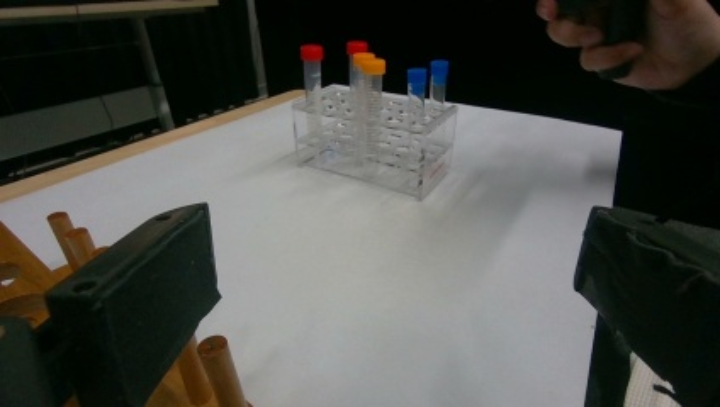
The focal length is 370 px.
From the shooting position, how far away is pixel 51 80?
1.65m

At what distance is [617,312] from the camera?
7.3cm

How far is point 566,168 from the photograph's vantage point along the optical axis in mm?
409

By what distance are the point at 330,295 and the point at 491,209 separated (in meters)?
0.18

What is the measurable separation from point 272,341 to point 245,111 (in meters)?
0.54

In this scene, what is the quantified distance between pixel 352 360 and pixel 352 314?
34 mm

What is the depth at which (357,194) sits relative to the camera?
36.7 cm

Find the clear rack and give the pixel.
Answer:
(376, 144)

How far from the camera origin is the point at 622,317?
7.1 cm

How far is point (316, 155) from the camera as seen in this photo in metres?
0.41

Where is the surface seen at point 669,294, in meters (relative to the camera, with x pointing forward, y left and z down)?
(0.060, -0.051, 0.015)

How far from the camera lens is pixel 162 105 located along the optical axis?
1714mm

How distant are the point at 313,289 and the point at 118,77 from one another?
2127mm

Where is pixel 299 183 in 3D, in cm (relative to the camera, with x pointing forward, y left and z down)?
(38.7, 6.3, -2.1)

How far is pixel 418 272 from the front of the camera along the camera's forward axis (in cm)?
26.9

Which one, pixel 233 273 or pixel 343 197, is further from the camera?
pixel 343 197

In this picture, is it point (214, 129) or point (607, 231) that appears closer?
point (607, 231)

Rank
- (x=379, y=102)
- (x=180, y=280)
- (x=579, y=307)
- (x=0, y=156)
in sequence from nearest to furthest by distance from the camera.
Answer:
1. (x=180, y=280)
2. (x=579, y=307)
3. (x=379, y=102)
4. (x=0, y=156)
